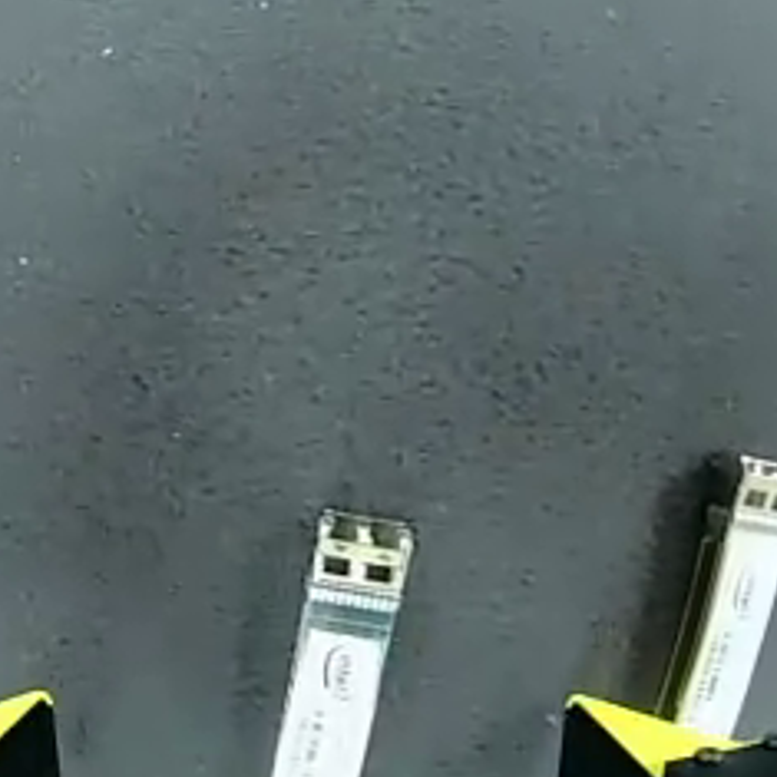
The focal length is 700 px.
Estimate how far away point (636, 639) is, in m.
0.110
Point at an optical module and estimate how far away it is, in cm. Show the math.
Position in the image: (338, 676)
Edge pixels: (291, 670), (378, 688)
Size in the image = sqrt((378 - 291)**2 + (688 - 670)**2) = 89 px
True size ~ 1.4 cm
Distance from the camera = focal length * true size / size in the image = 700 * 1.4 / 89 = 11.0 cm
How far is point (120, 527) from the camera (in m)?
0.112
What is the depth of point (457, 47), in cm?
10.7
